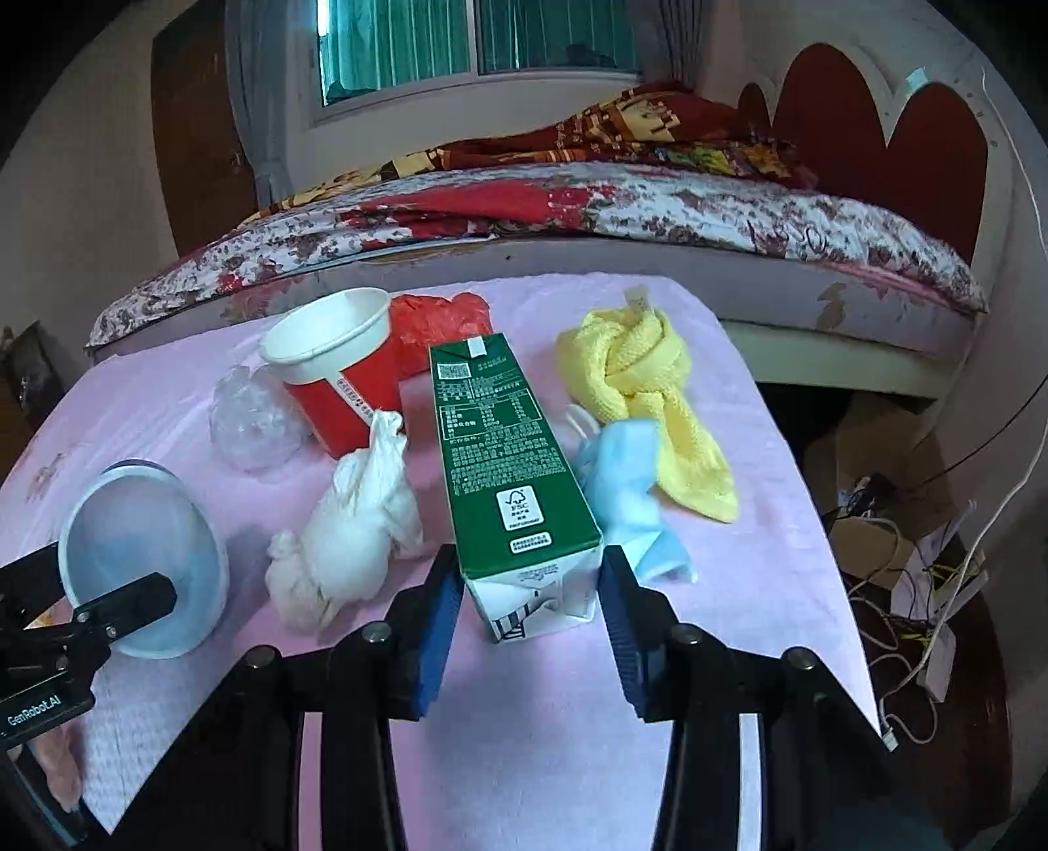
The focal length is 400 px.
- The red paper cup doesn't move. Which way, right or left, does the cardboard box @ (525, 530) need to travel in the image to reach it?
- Left.
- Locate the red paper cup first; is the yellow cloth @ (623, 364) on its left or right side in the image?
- Right.
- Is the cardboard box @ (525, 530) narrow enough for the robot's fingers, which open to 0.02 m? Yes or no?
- No.
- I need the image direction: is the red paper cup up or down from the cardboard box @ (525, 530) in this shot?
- Up.
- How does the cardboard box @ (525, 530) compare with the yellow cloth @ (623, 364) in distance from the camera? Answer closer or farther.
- Closer.
